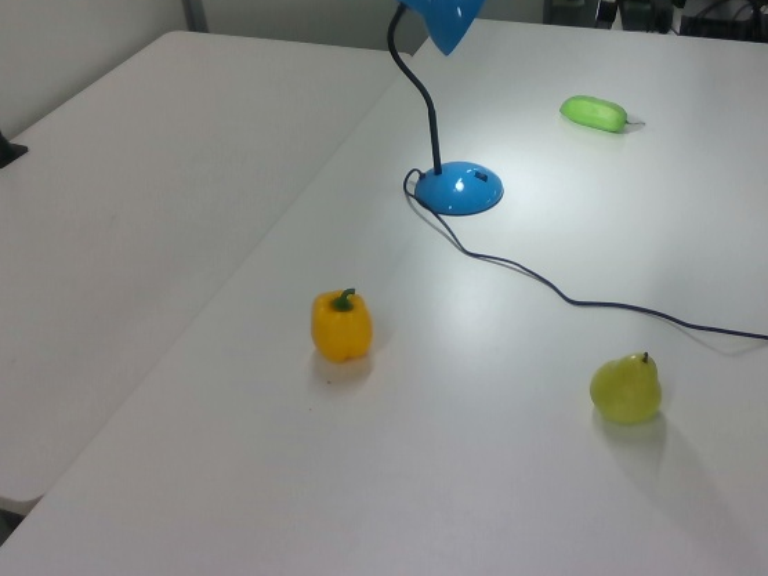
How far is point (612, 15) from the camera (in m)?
0.992
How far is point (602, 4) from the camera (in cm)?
98.3
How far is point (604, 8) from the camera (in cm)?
98.5
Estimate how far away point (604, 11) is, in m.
0.988
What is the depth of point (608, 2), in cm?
97.9
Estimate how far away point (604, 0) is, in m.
0.980
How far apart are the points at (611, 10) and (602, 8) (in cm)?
1.0
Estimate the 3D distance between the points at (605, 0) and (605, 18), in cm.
2.2
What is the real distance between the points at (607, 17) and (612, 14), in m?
0.008
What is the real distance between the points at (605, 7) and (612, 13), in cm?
1.3
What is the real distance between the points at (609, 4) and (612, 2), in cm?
0.5
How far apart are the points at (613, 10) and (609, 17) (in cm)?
1.0
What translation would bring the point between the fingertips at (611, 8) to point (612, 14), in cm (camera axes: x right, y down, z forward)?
-0.8, 1.9, -4.6
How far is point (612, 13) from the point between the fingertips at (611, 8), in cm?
5.1
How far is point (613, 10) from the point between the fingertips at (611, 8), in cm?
5.2
